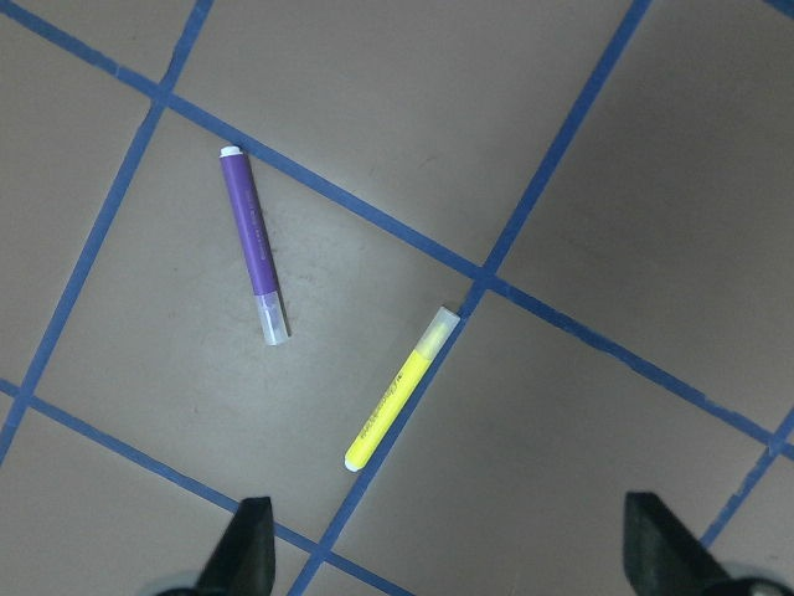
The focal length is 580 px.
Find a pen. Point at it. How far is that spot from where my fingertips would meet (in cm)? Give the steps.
Where the fingertips would meet: at (445, 506), depth ≈ 16.0 cm
Pen: at (236, 167), depth ≈ 36.9 cm
Ahead = object depth − fingertip depth = 36.9 − 16.0 = 20.9 cm
Right of the fingertips ≈ -11.8 cm
Down from the fingertips ≈ -14.3 cm
Straight-line distance = √(ahead² + right² + down²) = √(20.9² + (-11.8)² + (-14.3)²) = 27.9 cm
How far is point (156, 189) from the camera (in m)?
0.385
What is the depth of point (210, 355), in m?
0.406
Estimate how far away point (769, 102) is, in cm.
36.6
